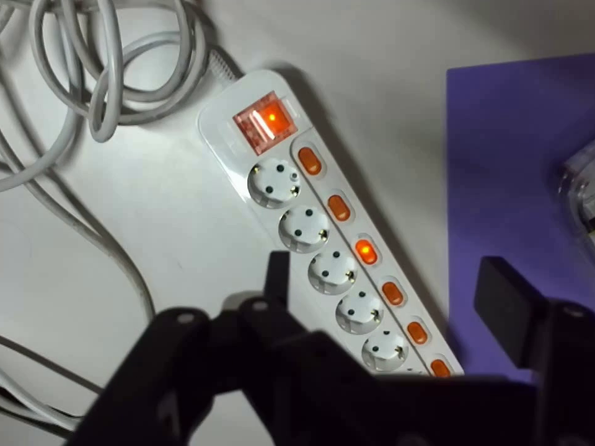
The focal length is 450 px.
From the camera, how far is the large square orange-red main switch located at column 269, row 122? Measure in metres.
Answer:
Approx. 0.329 metres
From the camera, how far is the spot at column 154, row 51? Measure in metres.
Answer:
Approx. 0.344 metres
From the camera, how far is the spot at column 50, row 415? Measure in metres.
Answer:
Approx. 0.413 metres
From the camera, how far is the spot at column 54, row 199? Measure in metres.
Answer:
Approx. 0.384 metres
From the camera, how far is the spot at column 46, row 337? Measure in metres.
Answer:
Approx. 0.425 metres
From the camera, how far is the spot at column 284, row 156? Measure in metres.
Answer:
Approx. 0.336 metres
